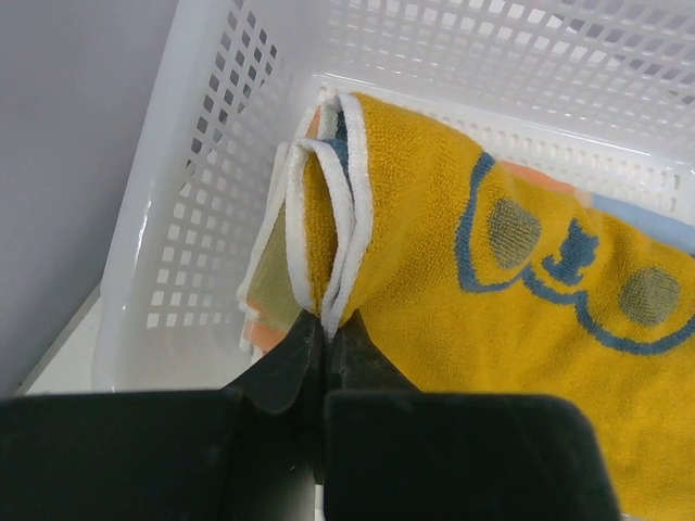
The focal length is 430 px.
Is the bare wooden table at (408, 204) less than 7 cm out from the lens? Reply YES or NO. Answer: No bare wooden table in this image
How far away does the folded mustard yellow towel at (510, 293) sit from the point where this was shot in centimeters? Digits only. Answer: 18.0
